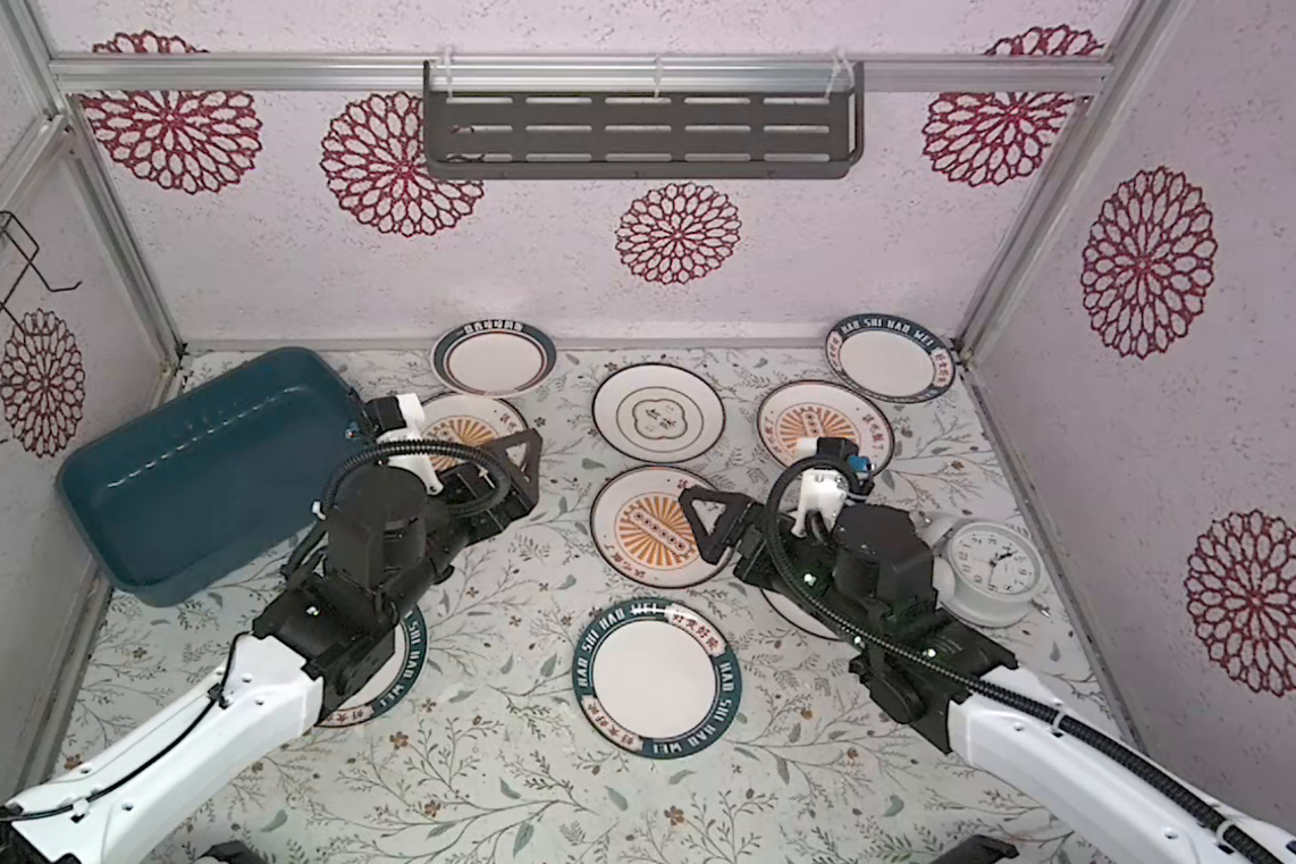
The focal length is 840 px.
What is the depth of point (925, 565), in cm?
60.5
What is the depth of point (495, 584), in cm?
99.5
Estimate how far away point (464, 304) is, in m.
1.251
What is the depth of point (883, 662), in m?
0.617
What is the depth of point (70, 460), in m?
1.019
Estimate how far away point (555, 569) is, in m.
1.008
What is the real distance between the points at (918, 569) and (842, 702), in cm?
36.0
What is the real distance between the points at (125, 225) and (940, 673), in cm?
106.2
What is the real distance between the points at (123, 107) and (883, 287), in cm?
104.0
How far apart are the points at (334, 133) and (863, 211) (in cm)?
69.5
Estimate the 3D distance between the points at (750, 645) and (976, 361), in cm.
65.1
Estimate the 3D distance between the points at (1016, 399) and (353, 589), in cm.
104.4
